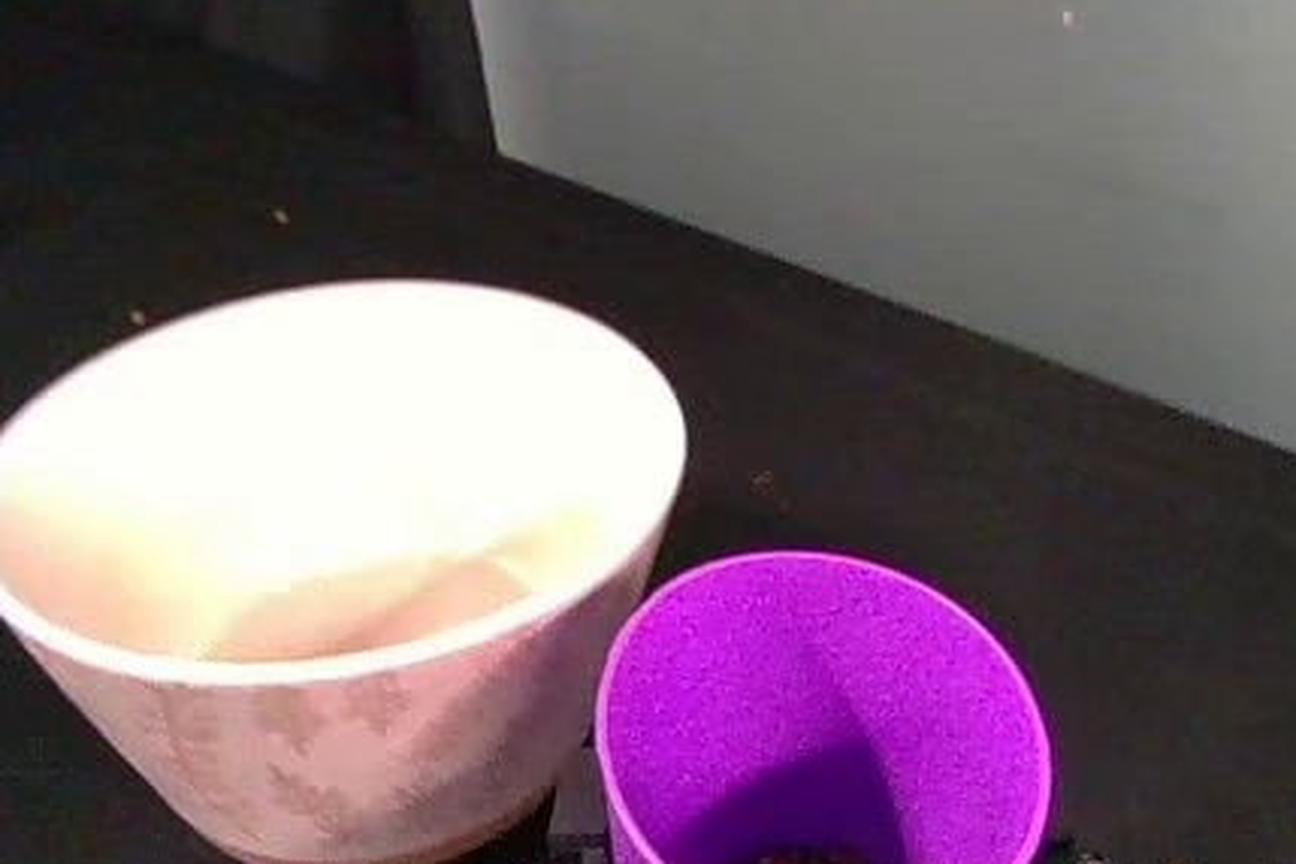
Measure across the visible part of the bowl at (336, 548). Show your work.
Real span: about 13.0 cm
Edges: (122, 753), (587, 317)
Apparent span = sqrt((587 - 122)^2 + (753 - 317)^2) = 637 px
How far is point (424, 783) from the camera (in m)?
0.209
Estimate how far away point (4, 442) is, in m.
0.229
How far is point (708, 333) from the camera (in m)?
0.427
